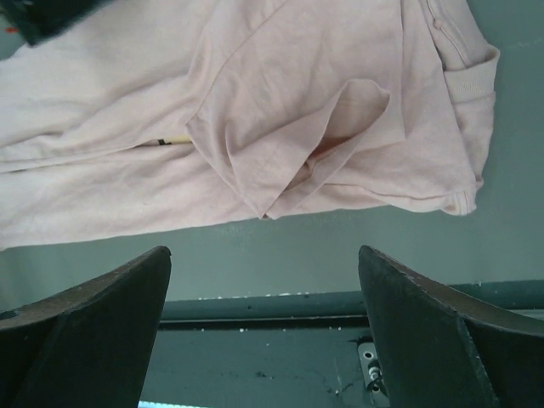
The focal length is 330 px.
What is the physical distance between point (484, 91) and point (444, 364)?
8.46 inches

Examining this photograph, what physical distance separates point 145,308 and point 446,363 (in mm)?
94

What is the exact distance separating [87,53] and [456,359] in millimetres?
382

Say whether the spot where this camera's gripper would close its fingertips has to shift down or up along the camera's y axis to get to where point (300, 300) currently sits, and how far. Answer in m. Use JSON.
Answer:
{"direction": "down", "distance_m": 0.081}

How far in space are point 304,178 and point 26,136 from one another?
0.341 m

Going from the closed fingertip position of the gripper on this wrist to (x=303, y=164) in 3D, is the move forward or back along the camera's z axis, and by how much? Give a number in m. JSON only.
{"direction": "forward", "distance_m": 0.103}

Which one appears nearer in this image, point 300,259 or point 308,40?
point 308,40

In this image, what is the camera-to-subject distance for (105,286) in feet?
0.310

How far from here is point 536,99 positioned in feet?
0.757

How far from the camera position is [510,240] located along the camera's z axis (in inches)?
10.38

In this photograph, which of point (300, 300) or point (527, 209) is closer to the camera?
point (527, 209)

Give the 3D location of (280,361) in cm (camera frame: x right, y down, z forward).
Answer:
(0.9, 17.3, 37.1)

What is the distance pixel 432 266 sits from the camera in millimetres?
291

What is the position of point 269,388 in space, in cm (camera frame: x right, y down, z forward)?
(-0.2, 21.1, 38.5)

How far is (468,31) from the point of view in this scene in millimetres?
224

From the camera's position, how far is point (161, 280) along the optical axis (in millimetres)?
134

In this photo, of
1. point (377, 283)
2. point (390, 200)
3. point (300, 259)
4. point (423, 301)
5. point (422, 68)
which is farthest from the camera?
point (300, 259)

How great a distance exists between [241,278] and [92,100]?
0.786ft

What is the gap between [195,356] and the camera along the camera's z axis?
0.412m

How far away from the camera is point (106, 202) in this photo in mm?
365

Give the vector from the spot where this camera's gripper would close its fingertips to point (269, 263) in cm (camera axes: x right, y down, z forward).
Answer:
(0.2, 3.8, 19.3)

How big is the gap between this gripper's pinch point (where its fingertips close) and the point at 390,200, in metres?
0.154

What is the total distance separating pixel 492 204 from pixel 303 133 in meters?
0.159

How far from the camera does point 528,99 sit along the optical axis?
0.762 ft

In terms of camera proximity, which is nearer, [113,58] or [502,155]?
[502,155]

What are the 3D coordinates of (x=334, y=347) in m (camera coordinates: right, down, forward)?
(0.065, 0.146, 0.344)

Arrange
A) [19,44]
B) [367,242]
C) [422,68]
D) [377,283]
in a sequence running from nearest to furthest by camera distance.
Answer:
1. [377,283]
2. [422,68]
3. [367,242]
4. [19,44]
